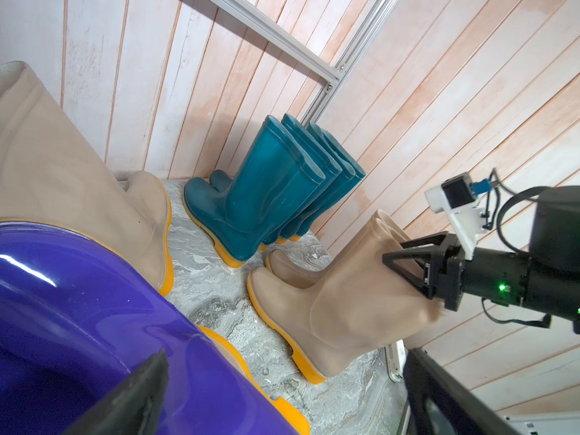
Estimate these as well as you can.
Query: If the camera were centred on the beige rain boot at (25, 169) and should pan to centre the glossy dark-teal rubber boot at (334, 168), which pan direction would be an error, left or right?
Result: left
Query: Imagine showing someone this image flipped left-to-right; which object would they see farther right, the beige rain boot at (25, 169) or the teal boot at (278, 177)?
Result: the beige rain boot
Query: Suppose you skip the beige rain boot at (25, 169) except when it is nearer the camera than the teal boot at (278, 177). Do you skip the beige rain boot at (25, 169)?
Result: no
